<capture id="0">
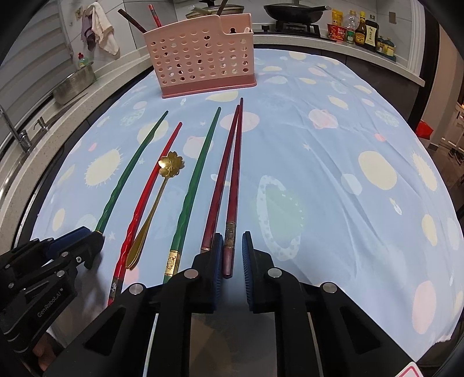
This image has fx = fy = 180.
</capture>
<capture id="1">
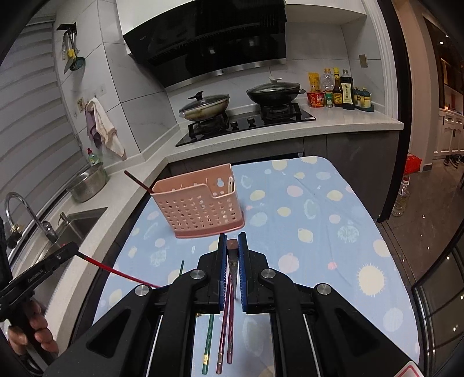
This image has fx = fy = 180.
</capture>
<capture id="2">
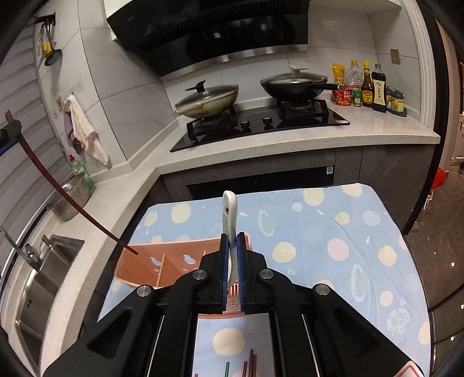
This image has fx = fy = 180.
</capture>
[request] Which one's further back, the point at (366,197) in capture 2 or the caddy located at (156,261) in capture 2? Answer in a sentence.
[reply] Of the pair the point at (366,197) in capture 2 and the caddy located at (156,261) in capture 2, the one farther out is the point at (366,197) in capture 2.
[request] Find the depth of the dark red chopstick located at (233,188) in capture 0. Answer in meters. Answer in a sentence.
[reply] The camera is separated from the dark red chopstick located at (233,188) in capture 0 by 0.151 m.
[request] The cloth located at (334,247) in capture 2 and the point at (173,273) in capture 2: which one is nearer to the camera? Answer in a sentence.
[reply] The nearer to the camera, of the cloth located at (334,247) in capture 2 and the point at (173,273) in capture 2, is the point at (173,273) in capture 2.
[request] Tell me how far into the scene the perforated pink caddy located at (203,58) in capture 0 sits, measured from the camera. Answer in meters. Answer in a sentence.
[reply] The distance from the camera to the perforated pink caddy located at (203,58) in capture 0 is 0.231 m.
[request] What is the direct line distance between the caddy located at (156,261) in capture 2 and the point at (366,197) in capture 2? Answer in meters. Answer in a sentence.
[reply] The caddy located at (156,261) in capture 2 and the point at (366,197) in capture 2 are 0.464 m apart.
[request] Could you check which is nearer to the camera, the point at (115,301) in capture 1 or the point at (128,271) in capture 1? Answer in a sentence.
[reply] Out of the point at (115,301) in capture 1 and the point at (128,271) in capture 1, closest to the camera is the point at (115,301) in capture 1.
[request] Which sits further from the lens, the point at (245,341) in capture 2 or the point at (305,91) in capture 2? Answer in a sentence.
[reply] Ranking the point at (305,91) in capture 2 and the point at (245,341) in capture 2 by depth, the farther comes out as the point at (305,91) in capture 2.
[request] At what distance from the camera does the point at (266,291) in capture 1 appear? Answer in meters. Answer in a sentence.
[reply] The point at (266,291) in capture 1 lies at roughly 0.067 m from the camera.
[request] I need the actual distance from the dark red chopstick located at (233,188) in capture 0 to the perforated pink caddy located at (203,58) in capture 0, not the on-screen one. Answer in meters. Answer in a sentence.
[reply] The actual distance between the dark red chopstick located at (233,188) in capture 0 and the perforated pink caddy located at (203,58) in capture 0 is close to 0.240 m.
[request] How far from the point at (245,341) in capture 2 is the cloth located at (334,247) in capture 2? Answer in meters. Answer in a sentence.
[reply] In the real scene, the cloth located at (334,247) in capture 2 and the point at (245,341) in capture 2 are separated by 0.229 m, point to point.
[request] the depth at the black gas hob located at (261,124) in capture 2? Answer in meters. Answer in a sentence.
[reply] Seen from the camera, the black gas hob located at (261,124) in capture 2 lies at a depth of 0.690 m.
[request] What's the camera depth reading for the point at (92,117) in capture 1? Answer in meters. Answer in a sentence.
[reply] The camera sees the point at (92,117) in capture 1 at a depth of 0.680 m.
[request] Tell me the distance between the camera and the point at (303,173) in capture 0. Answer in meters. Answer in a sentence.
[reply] Seen from the camera, the point at (303,173) in capture 0 lies at a depth of 0.153 m.
